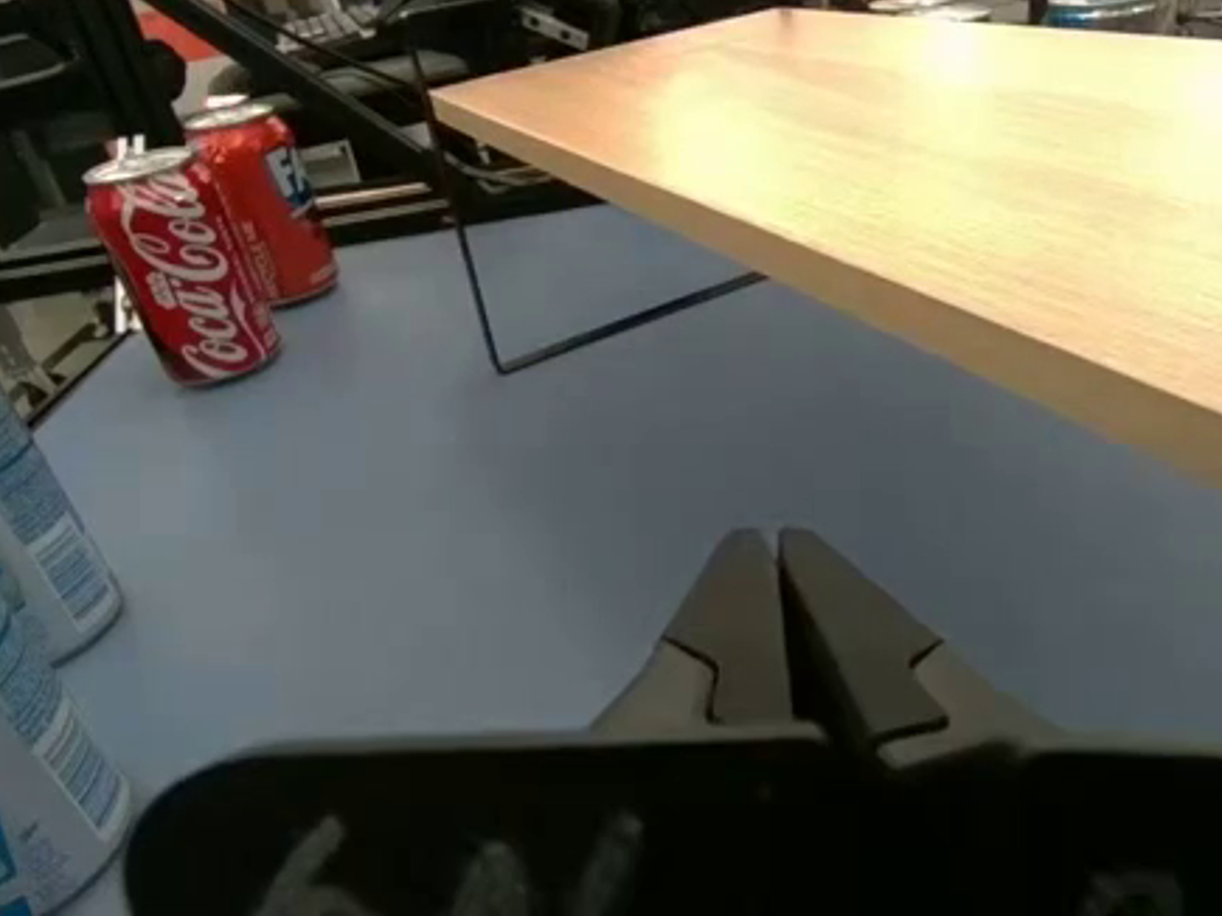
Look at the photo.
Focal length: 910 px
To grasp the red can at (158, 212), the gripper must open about 6 centimetres.
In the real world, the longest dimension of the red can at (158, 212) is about 13 centimetres.
